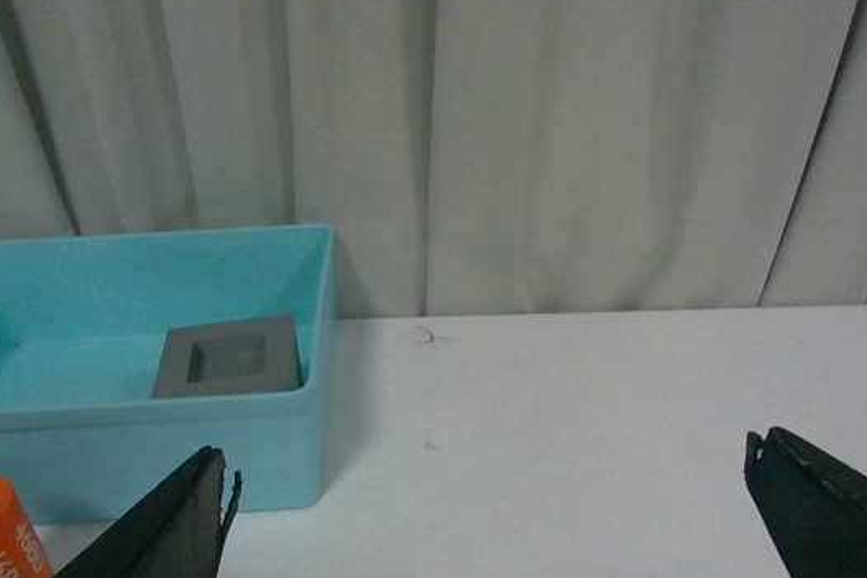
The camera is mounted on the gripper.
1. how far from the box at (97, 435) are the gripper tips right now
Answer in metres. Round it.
0.34 meters
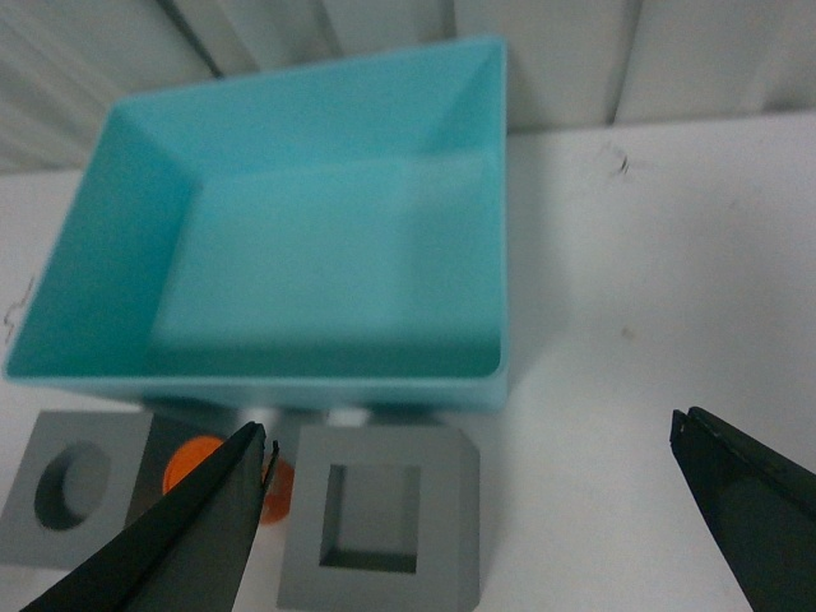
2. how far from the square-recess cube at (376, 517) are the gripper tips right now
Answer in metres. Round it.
0.19 meters
